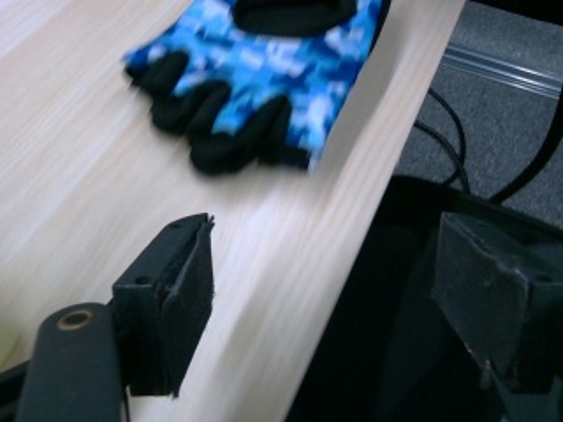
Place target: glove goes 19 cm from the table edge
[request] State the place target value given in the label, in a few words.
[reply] 19 cm
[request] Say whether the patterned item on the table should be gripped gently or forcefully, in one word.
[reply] Gently
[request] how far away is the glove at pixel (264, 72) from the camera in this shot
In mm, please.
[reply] I'd say 149 millimetres.
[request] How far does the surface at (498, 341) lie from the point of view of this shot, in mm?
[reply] 72 millimetres, roughly.
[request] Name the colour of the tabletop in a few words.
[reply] Light wood, pale beige
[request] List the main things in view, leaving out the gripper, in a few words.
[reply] Fingerless glove, table, black cables, carpeted floor
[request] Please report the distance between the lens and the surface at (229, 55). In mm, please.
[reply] It's 156 millimetres away.
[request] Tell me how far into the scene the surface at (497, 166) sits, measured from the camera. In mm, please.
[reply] About 817 millimetres from the camera.
